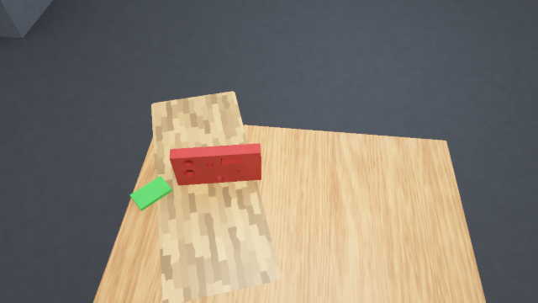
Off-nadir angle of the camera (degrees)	38
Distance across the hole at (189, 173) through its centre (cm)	3
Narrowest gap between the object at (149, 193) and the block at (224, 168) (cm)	2
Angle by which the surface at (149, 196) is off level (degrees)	1
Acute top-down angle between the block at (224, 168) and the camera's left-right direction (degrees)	5
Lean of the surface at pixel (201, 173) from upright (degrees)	0
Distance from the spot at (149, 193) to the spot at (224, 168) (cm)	20
